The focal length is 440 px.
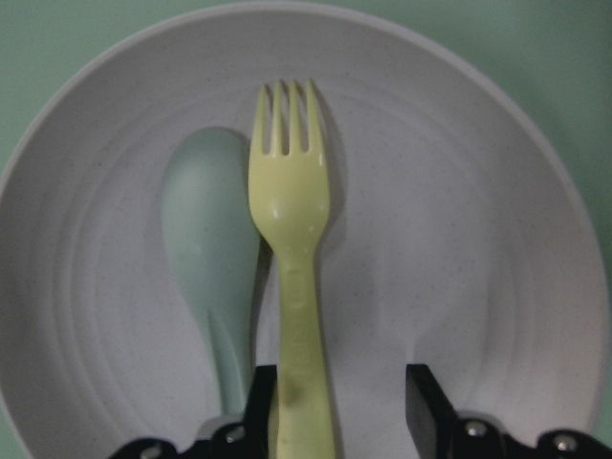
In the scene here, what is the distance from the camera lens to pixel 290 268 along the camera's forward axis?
0.485 feet

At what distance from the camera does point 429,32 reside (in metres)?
0.143

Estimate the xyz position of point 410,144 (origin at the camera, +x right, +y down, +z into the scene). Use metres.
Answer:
(0.033, -0.028, 0.142)

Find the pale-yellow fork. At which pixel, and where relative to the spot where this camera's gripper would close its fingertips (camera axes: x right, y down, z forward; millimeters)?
(293, 219), offset (-17, -61, -19)

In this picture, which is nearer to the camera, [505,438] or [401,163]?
[505,438]

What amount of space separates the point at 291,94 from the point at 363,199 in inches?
1.65

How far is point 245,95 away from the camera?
0.145 m

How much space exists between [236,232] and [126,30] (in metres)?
0.084

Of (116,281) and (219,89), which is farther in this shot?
(116,281)

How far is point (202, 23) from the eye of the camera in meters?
0.125

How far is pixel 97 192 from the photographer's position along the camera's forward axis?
15.4 cm

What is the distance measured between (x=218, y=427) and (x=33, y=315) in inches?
3.53

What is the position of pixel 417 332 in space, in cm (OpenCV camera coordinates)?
(3.8, 3.5, 15.4)

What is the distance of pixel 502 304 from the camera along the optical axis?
0.144 m

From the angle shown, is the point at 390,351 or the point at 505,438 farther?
the point at 390,351

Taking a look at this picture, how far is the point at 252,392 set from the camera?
0.448 ft

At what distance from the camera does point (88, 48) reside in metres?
0.159

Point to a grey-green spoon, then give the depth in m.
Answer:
(206, 239), 0.142 m

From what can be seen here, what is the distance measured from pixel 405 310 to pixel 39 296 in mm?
130
